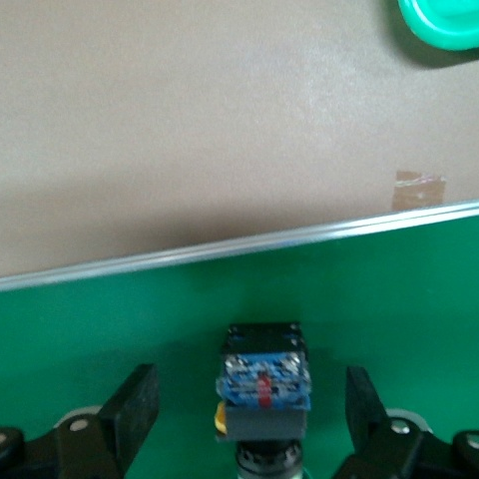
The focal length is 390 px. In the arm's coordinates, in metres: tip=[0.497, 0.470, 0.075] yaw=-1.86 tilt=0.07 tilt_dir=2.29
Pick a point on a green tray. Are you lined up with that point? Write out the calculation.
Green tray: pixel (447, 24)
Where the gripper would land: (254, 381)
Offset right in the image ≈ 0.094 m
Offset up in the image ≈ 0.158 m
Image right, in the arm's axes = (cos(yaw), sin(yaw)) = (cos(-1.86), sin(-1.86)) = (-0.285, -0.958)
Image up, in the arm's axes = (-sin(yaw), cos(yaw)) = (0.958, -0.285)
Move = offset right × image right + offset up × image up = 0.094 × (-0.285, -0.958) + 0.158 × (0.958, -0.285) = (0.125, -0.135) m
Goal = tip + move = (0.497, 0.470) + (0.125, -0.135) = (0.622, 0.335) m
Distance to move = √(0.125² + (-0.135)²) = 0.184 m
Lined up (within 0.02 m)? 0.184 ≥ 0.02, so no
